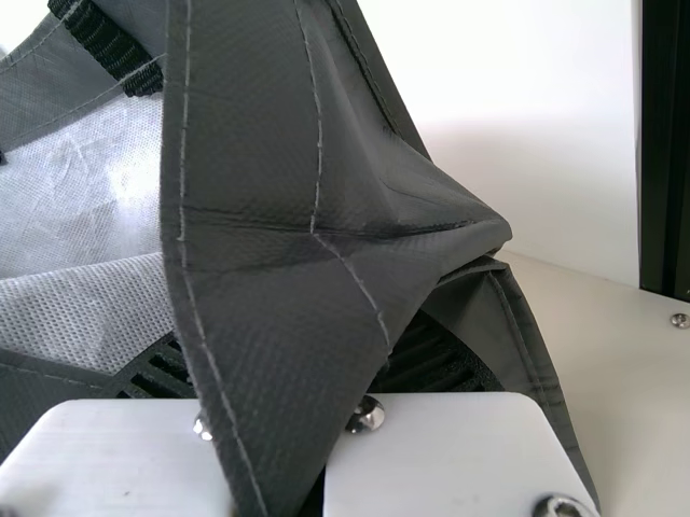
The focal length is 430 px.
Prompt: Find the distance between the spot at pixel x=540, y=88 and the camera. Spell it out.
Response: twenty-eight centimetres

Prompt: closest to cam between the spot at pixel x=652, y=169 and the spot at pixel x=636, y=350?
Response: the spot at pixel x=652, y=169

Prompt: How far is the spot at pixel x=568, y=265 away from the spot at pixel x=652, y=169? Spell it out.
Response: fifteen centimetres

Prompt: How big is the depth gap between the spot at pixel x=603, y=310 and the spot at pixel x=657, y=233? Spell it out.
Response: six centimetres

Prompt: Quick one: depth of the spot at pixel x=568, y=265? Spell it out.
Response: forty-one centimetres

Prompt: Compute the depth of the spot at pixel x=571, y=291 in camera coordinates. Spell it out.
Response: thirty-nine centimetres

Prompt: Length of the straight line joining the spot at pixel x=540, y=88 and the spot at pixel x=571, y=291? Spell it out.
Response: twenty centimetres

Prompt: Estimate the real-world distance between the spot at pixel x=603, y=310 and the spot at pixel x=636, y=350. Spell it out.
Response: four centimetres

